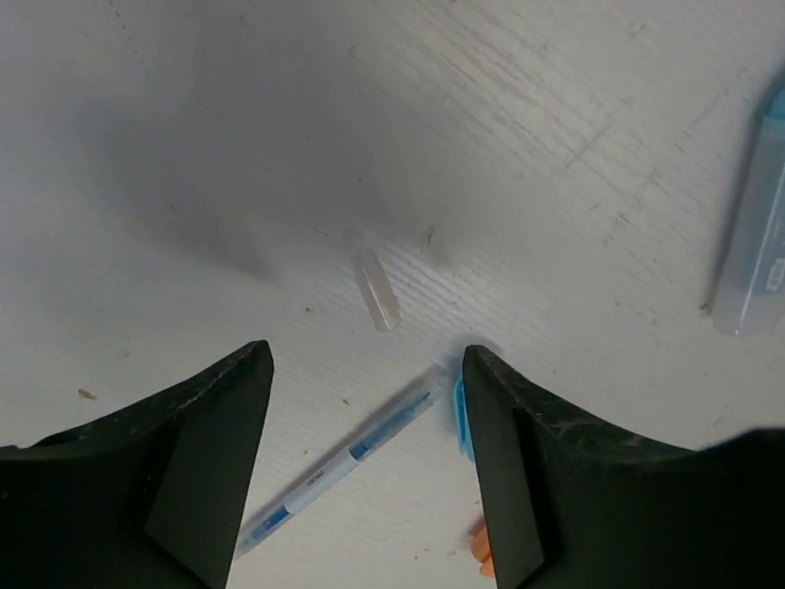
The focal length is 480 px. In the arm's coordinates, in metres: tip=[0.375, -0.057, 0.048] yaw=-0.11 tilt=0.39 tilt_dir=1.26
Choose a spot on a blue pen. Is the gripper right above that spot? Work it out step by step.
Blue pen: pixel (423, 392)
Where the gripper would land: (362, 304)
Error right in the image: about 0.025 m
Error up in the image: about -0.043 m
Image right, in the arm's axes = (cos(yaw), sin(yaw)) = (cos(-0.11), sin(-0.11)) = (0.994, -0.110)
Image up, in the arm's axes = (-sin(yaw), cos(yaw)) = (0.110, 0.994)
Move = error right * image right + error up * image up = 0.025 * (0.994, -0.110) + (-0.043) * (0.110, 0.994) = (0.020, -0.045) m
Target = tip + move = (0.375, -0.057) + (0.020, -0.045) = (0.395, -0.102) m
Distance to move = sqrt(0.020^2 + (-0.045)^2) = 0.049 m
Lined up (within 0.02 m)? 0.049 >= 0.02, so no
